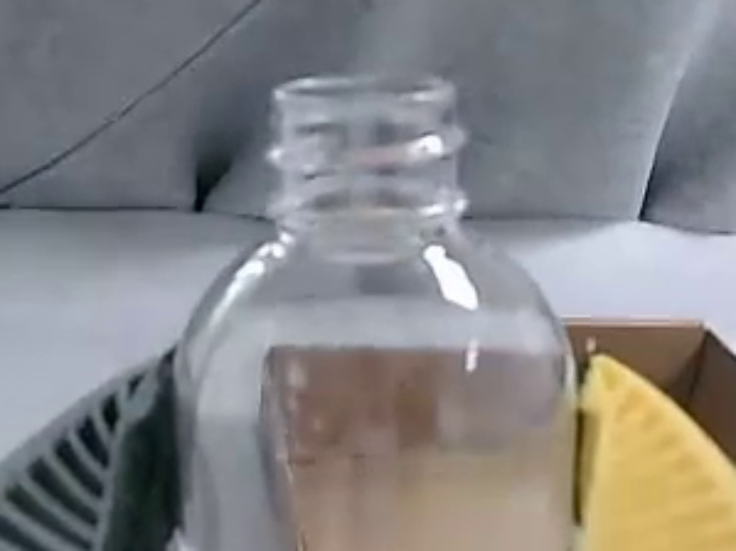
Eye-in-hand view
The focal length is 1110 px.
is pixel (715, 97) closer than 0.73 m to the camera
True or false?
True

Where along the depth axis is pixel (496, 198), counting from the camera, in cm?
51.6

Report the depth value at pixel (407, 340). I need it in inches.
4.5

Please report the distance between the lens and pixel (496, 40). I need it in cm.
43.0

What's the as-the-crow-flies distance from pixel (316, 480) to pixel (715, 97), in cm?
41.9

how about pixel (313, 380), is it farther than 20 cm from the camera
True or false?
False

